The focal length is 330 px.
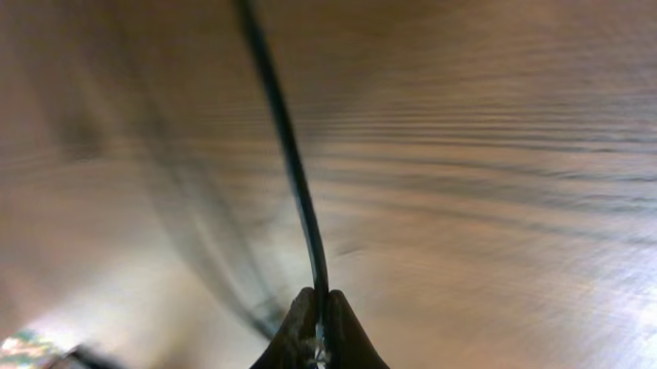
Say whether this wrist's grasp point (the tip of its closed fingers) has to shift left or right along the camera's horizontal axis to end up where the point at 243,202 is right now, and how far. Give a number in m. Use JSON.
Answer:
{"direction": "left", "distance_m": 0.047}

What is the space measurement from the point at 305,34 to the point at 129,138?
0.160 metres

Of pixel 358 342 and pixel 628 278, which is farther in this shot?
pixel 628 278

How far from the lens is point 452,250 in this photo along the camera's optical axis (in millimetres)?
136

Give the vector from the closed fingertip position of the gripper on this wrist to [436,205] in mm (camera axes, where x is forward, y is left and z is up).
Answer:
(37, -44, 26)

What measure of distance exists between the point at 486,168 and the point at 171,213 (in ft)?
0.681

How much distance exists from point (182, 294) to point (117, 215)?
8.8 cm

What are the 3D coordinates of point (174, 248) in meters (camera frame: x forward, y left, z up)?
(0.257, 0.118, -0.050)

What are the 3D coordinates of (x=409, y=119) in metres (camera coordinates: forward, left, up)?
(0.123, -0.031, 0.024)

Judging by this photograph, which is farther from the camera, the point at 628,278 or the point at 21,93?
the point at 21,93

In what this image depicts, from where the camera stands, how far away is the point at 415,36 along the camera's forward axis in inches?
4.35

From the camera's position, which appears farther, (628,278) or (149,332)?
(149,332)

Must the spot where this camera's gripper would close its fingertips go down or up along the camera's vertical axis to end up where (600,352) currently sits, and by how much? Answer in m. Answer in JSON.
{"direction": "down", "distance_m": 0.027}

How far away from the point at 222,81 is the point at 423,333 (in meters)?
0.158

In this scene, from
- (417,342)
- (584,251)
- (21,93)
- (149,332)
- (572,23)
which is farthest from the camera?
(149,332)

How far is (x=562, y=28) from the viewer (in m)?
0.091

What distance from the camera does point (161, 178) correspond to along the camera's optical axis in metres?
0.226

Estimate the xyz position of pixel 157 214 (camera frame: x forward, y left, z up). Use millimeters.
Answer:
(248, 126, -23)

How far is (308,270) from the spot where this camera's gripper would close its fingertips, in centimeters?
9.3

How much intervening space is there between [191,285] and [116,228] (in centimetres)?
9.4

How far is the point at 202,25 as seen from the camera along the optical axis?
6.04 inches

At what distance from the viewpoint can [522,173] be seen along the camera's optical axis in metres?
0.111

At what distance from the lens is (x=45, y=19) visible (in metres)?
0.218

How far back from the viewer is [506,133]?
109 millimetres

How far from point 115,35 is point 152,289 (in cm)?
22.8

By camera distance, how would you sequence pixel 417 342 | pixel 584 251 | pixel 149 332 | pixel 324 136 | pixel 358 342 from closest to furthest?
pixel 358 342 < pixel 584 251 < pixel 324 136 < pixel 417 342 < pixel 149 332

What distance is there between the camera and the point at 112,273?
35.1 centimetres
